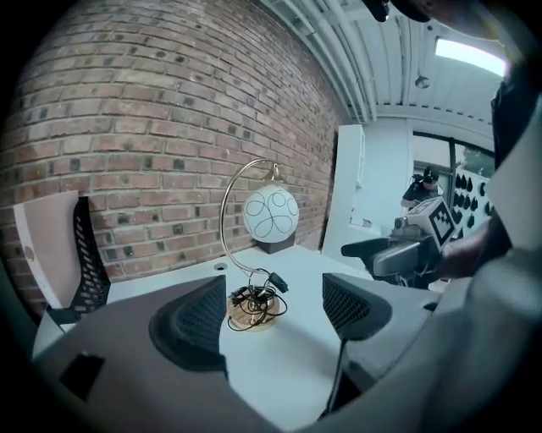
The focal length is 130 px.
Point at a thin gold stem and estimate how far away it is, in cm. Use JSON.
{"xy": [221, 222], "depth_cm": 20.3}
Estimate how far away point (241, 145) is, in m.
0.530
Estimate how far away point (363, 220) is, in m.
1.386
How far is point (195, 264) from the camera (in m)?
0.484
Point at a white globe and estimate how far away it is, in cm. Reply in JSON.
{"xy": [271, 211], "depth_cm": 24.6}
